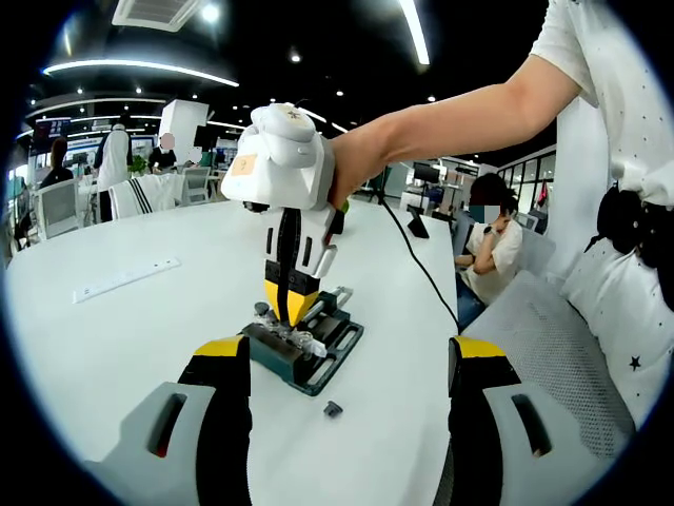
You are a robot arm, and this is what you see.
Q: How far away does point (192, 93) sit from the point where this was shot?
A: roughly 3282 millimeters
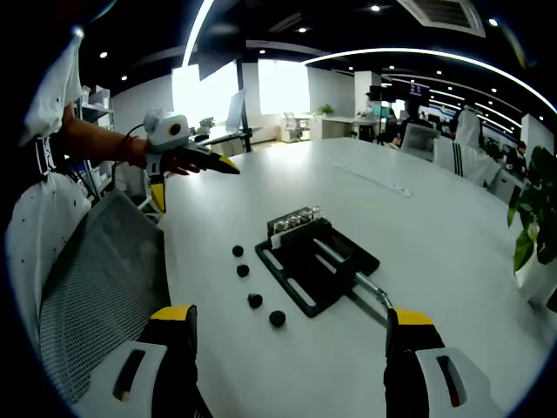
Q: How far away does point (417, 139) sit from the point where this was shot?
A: roughly 1557 millimeters
